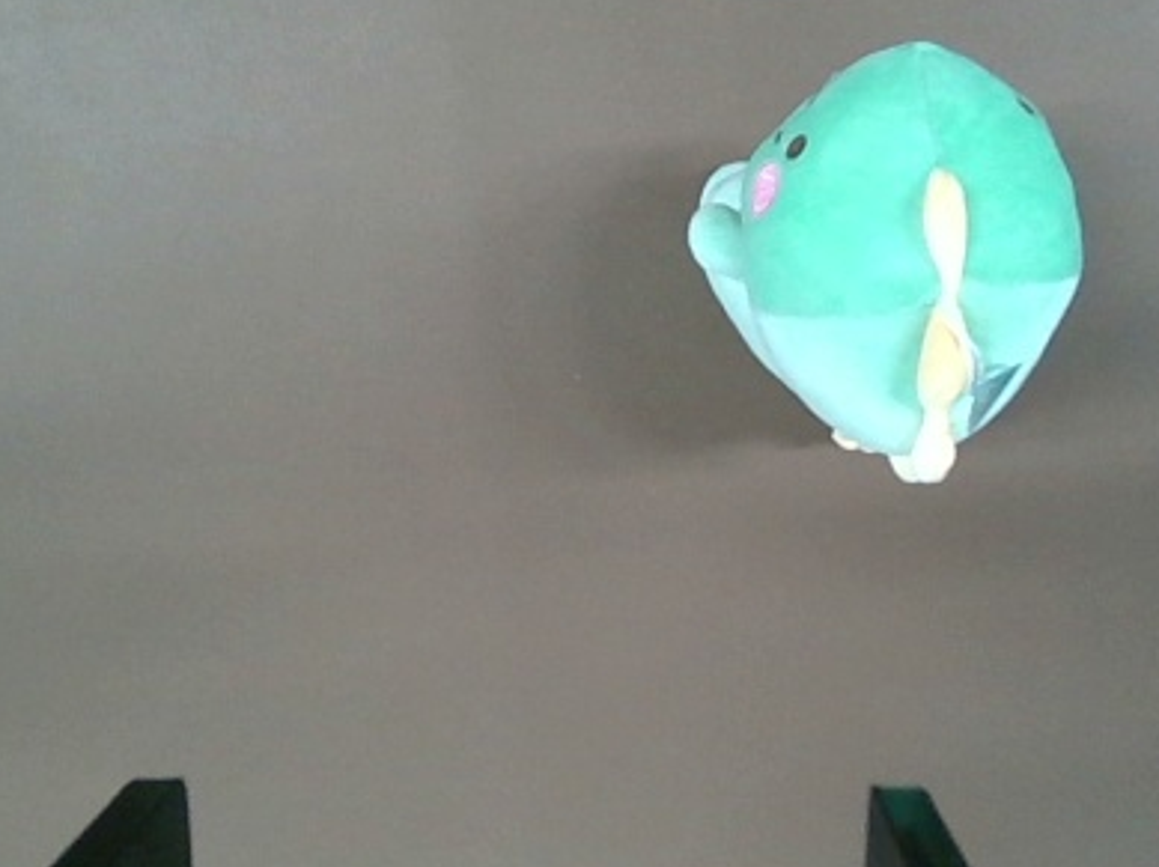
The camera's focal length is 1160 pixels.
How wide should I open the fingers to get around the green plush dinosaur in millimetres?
around 110 mm

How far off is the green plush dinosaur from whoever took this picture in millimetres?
around 328 mm

